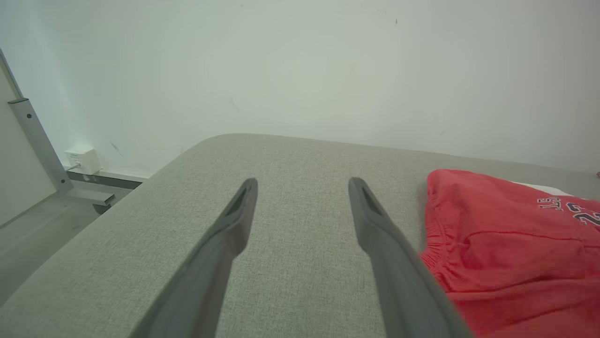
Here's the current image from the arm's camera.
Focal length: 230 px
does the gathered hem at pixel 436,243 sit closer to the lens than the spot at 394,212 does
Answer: Yes
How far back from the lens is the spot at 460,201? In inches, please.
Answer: 9.4
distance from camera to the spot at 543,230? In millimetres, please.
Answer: 196
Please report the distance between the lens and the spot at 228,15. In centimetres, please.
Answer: 54.7
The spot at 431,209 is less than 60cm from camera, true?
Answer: Yes
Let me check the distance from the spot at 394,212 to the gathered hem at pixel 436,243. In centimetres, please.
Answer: 6.1
